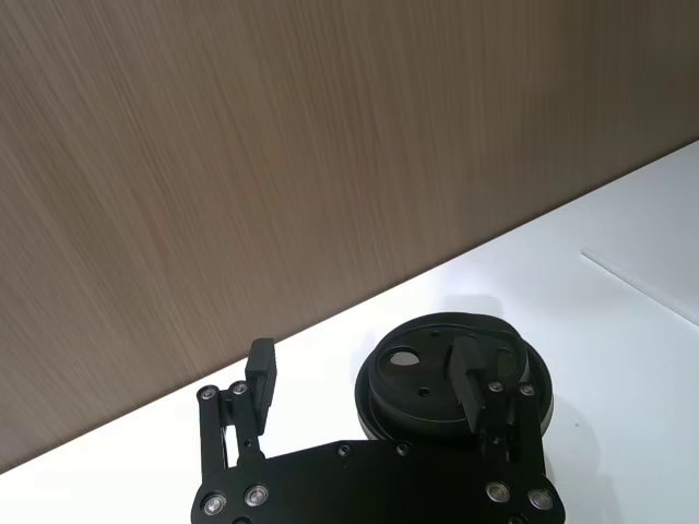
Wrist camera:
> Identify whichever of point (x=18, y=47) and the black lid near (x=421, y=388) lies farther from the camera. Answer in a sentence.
Depth comparison of point (x=18, y=47) and the black lid near (x=421, y=388): the farther is point (x=18, y=47).
